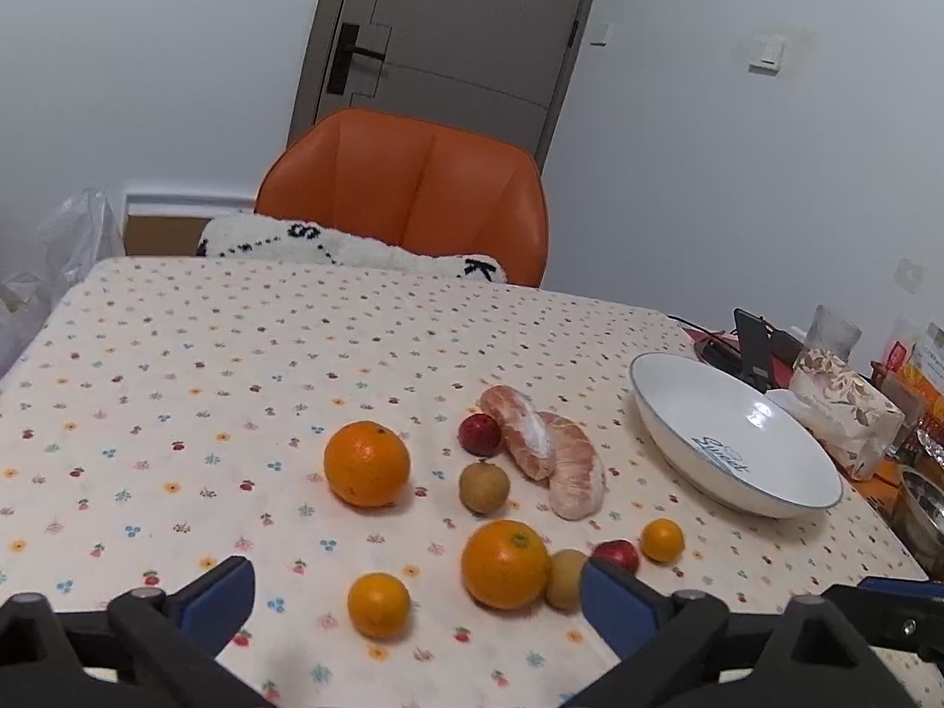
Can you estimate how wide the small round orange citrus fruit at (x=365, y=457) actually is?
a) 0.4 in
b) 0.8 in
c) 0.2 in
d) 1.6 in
d

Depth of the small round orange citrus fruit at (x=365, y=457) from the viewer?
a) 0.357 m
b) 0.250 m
b

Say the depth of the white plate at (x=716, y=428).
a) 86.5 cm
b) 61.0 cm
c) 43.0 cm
c

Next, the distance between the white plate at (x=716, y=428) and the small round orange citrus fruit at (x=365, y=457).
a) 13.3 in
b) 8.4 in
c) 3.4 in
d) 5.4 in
a

